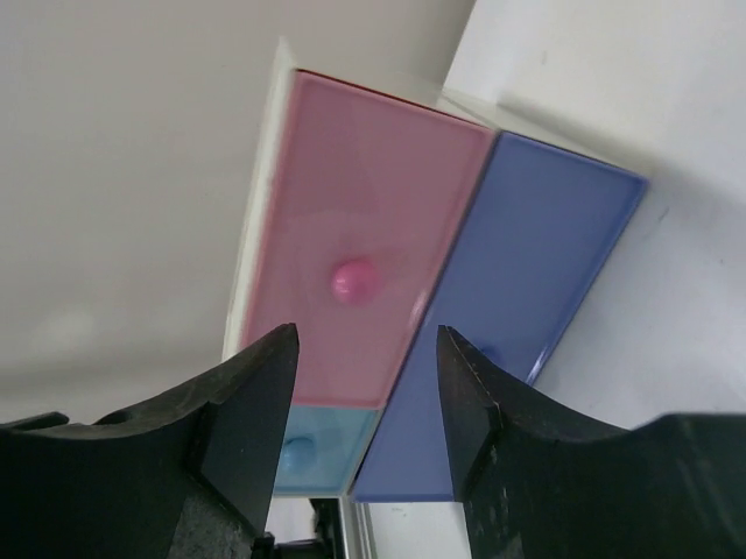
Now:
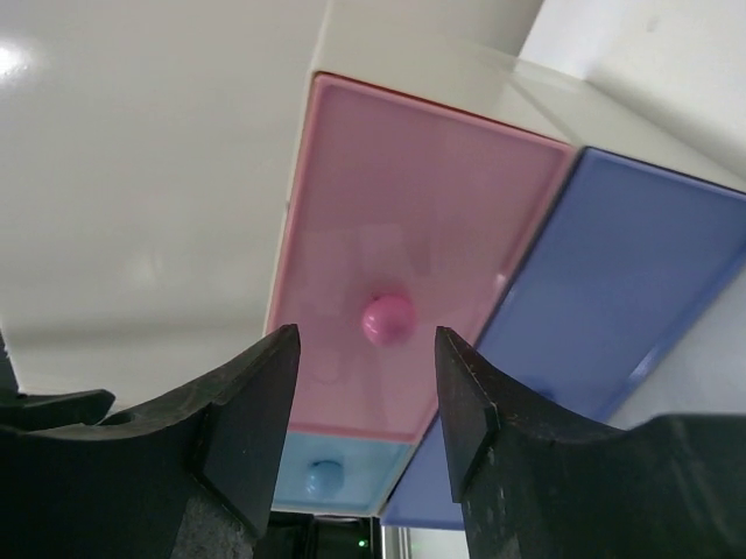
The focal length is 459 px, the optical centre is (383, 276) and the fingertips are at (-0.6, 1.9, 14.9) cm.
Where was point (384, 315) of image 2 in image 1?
[352, 277]
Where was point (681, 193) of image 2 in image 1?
[576, 169]
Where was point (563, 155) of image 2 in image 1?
[485, 137]
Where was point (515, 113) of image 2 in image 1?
[448, 110]
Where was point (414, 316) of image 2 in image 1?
[377, 280]
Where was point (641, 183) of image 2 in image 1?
[546, 159]
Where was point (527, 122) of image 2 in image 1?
[457, 114]
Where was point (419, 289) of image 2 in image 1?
[381, 255]
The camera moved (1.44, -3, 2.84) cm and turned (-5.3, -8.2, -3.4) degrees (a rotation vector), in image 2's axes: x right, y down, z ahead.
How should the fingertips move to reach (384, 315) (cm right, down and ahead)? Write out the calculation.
Match in image 1: (352, 277)
Lens distortion: small
Corrected for the turn = (352, 277) rotated by (5.3, 8.2, 3.4) degrees = (419, 234)
Disparity in y = 234 − 315 = -81 px
Pixels from centre = 234 − 276 = -42 px
Depth = (focal length × move down − pixels from centre × move ahead) ÷ disparity = (459 × (-3) − (-42) × 2.84) ÷ (-81) = (-1377 − (-119.28)) ÷ (-81) = -1257.72 ÷ (-81) = 15.5 cm
Right of the camera = (x − centre x) × depth ÷ focal length = (384 − 383) × 15.5 ÷ 459 = 0.0 cm
Down from the camera = (y − centre y) × depth ÷ focal length = (315 − 276) × 15.5 ÷ 459 = 1.3 cm
Offset = (right, down, depth) − fingertips = (0.0, 1.3, 15.5) − (-0.6, 1.9, 14.9) = (0.6, -0.6, 0.6) cm
Between the fingers? maybe
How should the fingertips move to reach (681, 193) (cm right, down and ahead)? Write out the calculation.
Match in image 1: (576, 169)
Lens distortion: small
Corrected for the turn = (576, 169) rotated by (5.3, 8.2, 3.4) degrees = (674, 128)
Disparity in y = 128 − 193 = -65 px
Pixels from centre = 128 − 276 = -148 px
Depth = (focal length × move down − pixels from centre × move ahead) ÷ disparity = (459 × (-3) − (-148) × 2.84) ÷ (-65) = (-1377 − (-420.32)) ÷ (-65) = -956.68 ÷ (-65) = 14.7 cm
Right of the camera = (x − centre x) × depth ÷ focal length = (681 − 383) × 14.7 ÷ 459 = 9.5 cm
Down from the camera = (y − centre y) × depth ÷ focal length = (193 − 276) × 14.7 ÷ 459 = -2.7 cm
Offset = (right, down, depth) − fingertips = (9.5, -2.7, 14.7) − (-0.6, 1.9, 14.9) = (10.1, -4.6, -0.2) cm
Between the fingers? no
